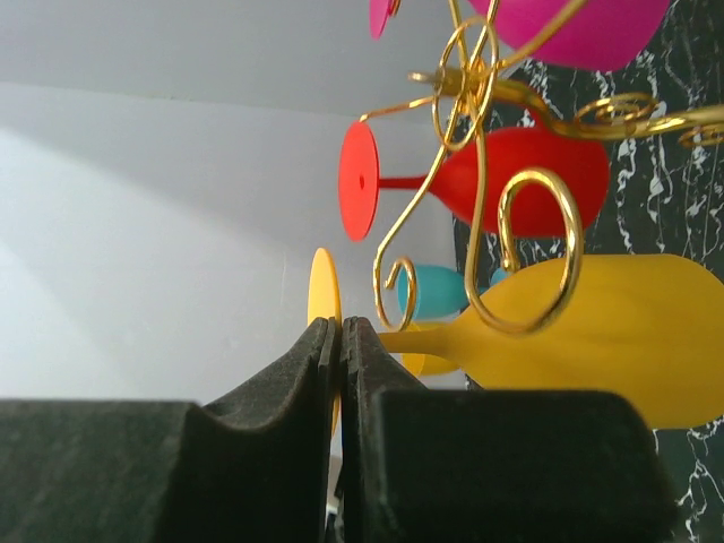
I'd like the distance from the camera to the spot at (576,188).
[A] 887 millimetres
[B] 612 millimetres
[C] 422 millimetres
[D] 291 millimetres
D

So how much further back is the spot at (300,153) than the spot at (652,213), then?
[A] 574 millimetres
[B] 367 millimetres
B

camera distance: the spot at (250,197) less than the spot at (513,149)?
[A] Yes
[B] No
B

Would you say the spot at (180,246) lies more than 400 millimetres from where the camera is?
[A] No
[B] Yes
B

